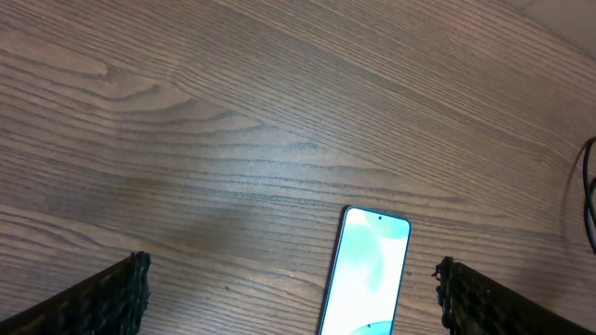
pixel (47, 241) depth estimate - 22 centimetres.
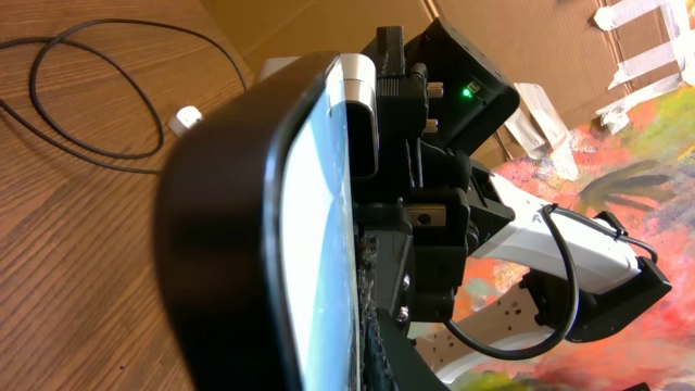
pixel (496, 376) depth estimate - 139 centimetres.
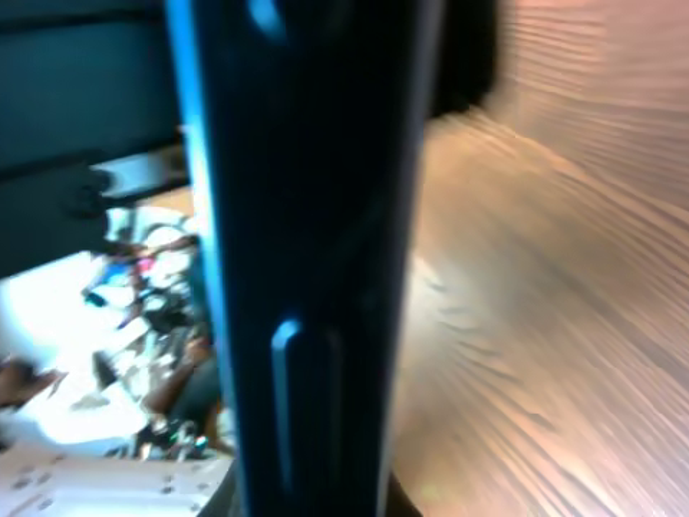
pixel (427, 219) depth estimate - 53 centimetres.
